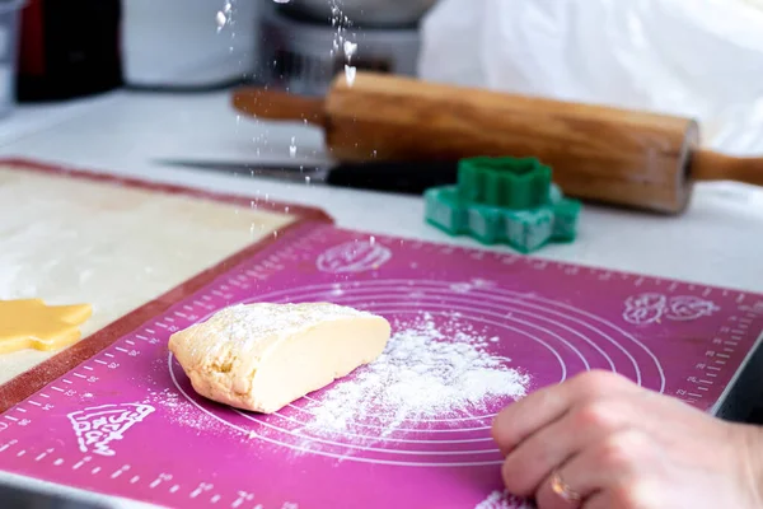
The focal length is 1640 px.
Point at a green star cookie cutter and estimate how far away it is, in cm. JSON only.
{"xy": [504, 204], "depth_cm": 111.3}
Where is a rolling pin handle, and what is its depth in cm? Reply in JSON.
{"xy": [279, 106], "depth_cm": 127.1}
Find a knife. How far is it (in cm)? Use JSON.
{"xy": [338, 172], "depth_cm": 122.1}
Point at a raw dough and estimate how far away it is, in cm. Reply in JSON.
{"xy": [276, 351], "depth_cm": 86.5}
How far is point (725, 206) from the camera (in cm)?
121.9
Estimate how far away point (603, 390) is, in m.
0.801
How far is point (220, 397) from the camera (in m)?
0.871
